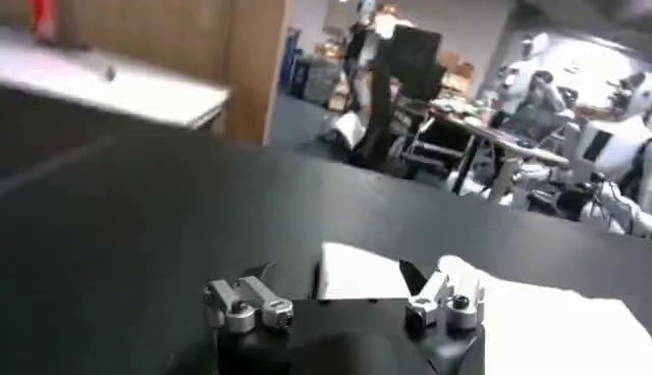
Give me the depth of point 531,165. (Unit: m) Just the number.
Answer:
2.062
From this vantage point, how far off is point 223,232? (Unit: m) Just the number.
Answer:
0.319
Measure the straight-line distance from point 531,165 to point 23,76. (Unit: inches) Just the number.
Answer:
92.0
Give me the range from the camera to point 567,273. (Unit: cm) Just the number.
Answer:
43.1
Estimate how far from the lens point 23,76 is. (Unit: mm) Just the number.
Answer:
624
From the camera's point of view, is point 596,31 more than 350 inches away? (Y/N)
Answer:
N
